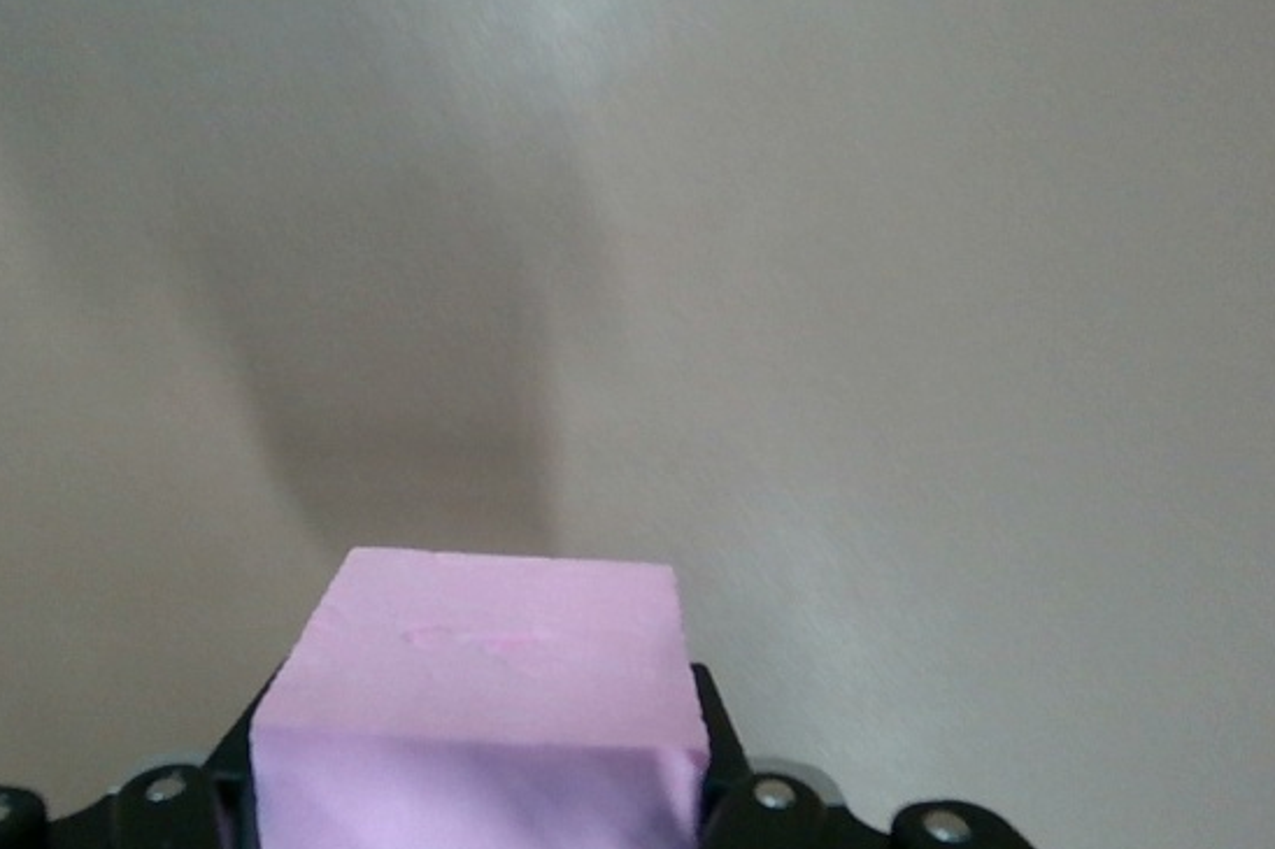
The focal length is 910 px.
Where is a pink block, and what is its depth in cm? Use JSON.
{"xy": [480, 752], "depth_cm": 11.4}
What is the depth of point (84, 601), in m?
0.257
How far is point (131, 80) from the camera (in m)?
0.236
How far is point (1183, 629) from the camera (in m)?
0.253
